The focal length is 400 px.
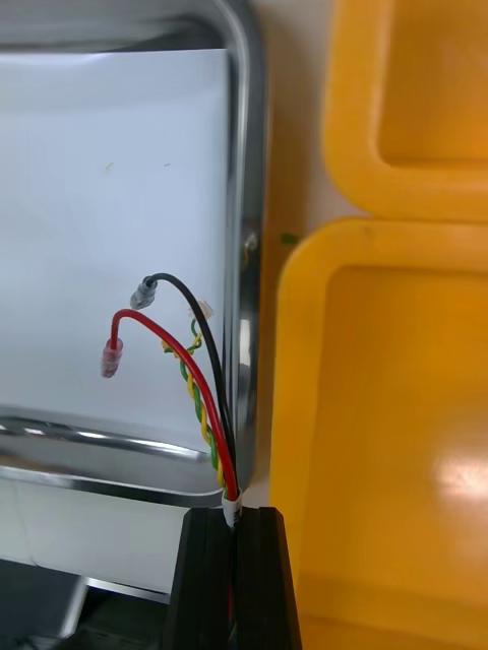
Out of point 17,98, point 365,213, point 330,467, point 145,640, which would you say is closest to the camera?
point 365,213

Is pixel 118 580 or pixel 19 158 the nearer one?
pixel 19 158

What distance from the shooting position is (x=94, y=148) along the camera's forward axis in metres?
0.198

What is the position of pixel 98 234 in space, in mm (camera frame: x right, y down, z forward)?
(-73, -48, 213)

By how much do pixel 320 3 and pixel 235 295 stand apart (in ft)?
0.415

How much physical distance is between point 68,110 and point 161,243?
7.7 cm

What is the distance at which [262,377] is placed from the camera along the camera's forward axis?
22.4cm

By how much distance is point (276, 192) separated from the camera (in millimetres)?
193

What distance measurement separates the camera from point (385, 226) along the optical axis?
0.126 meters

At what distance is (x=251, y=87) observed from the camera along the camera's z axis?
6.33 inches

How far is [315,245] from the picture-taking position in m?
0.132

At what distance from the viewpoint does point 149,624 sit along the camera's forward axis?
1.754 feet

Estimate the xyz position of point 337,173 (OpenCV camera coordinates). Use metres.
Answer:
(0.031, -0.047, 0.123)

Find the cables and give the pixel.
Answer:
(212,432)

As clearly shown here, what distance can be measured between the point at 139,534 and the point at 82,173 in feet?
0.821

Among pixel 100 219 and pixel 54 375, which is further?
pixel 54 375

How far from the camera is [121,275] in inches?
8.63

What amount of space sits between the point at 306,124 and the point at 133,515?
27.4 cm
